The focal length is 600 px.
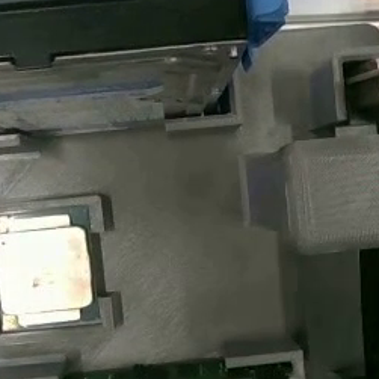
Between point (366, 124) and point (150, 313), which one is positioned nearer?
point (366, 124)

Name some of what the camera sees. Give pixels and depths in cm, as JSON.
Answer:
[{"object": "matte grey printed fixture", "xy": [189, 210], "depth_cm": 28.6}]

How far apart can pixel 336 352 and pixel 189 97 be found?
15.6 centimetres

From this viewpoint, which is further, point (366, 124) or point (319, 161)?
point (366, 124)

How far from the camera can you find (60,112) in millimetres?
209

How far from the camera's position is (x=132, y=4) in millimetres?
136

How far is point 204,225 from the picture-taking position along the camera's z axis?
0.939ft

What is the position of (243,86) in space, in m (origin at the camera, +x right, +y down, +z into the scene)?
(0.026, -0.049, 0.288)

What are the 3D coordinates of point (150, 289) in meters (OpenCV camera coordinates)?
(-0.019, 0.048, 0.285)

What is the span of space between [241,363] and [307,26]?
0.544ft

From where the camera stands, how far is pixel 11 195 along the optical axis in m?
0.282

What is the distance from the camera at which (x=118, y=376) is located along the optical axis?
0.281 m

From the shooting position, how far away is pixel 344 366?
0.289m

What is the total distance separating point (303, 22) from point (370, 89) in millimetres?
70

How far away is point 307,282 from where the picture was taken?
0.288 m

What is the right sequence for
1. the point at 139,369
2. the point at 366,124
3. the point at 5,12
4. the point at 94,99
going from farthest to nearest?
the point at 139,369 > the point at 366,124 > the point at 94,99 > the point at 5,12

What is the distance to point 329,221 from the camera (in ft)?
0.487

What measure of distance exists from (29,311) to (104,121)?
0.094 meters
